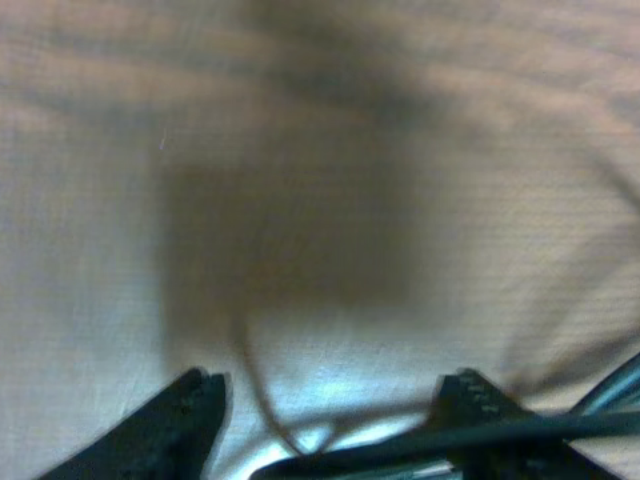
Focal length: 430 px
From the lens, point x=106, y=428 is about 12 centimetres away.
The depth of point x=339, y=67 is 13 centimetres.
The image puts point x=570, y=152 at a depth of 14 centimetres.
